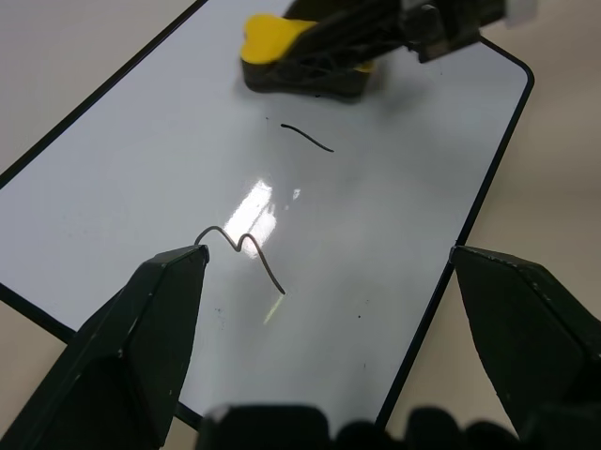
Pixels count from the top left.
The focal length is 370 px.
[request] the spot at (344, 275) further than 5 inches from cam
True or false?
[reply] True
[request] Guess how far the spot at (257, 356) is from the lens.
[reply] 6.5 inches
[request] distance from camera to the spot at (191, 277)?
[reply] 3.6 inches
[request] Let me check the distance from the spot at (344, 275) to the spot at (257, 356).
[reply] 2.3 inches
[request] depth from camera for the spot at (495, 317)
[reply] 3.2 inches
[request] What distance separates the spot at (282, 337) from the spot at (207, 176)?
[reply] 3.5 inches
